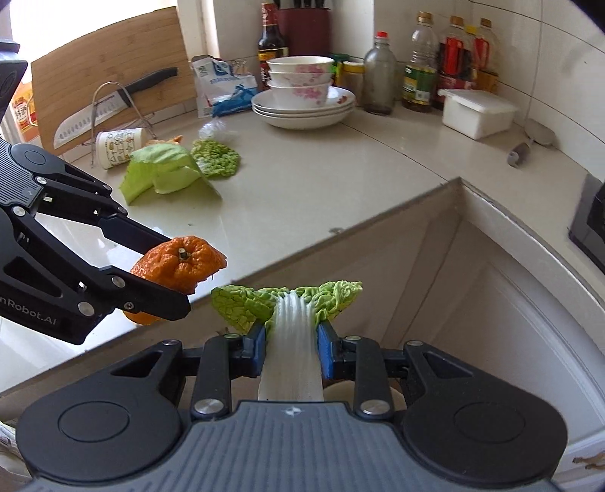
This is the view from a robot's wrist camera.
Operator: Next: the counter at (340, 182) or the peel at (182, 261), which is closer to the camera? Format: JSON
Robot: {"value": "peel"}
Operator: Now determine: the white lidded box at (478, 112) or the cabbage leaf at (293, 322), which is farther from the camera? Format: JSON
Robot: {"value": "white lidded box"}
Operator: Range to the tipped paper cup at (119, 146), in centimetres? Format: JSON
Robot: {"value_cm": 38}
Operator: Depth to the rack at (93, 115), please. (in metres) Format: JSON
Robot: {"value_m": 0.40}
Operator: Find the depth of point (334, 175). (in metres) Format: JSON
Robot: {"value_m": 0.33}
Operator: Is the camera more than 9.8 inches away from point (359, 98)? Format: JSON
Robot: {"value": true}
